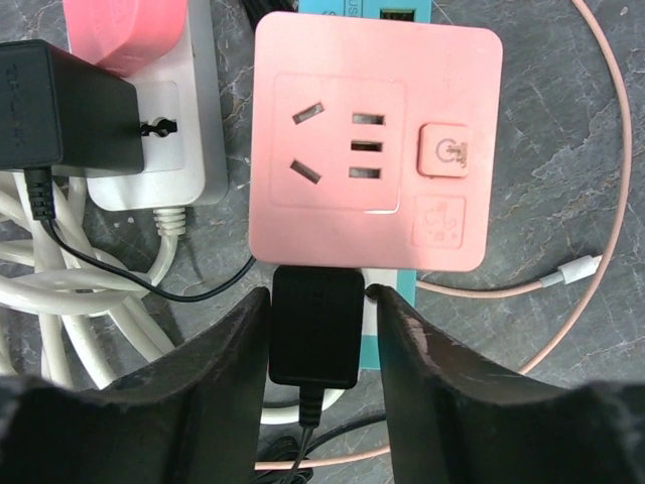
Which is at less depth: the surface at (x=429, y=211) or the surface at (x=252, y=59)? surface at (x=429, y=211)
Quick one: depth of the surface at (x=197, y=189), in centimeters? Just the number. 17.1
The surface at (x=195, y=409) is how far from the camera, in centimeters? Just the number. 6.0
Am I right that the surface at (x=416, y=453) is closer to the camera than the surface at (x=359, y=213), or not? Return a boolean. True
In this picture, how far from the camera is the surface at (x=71, y=35), in centimeters? Just the number. 15.4
Distance from the surface at (x=429, y=211) to the surface at (x=197, y=189), in centimeters? Just the number. 10.1
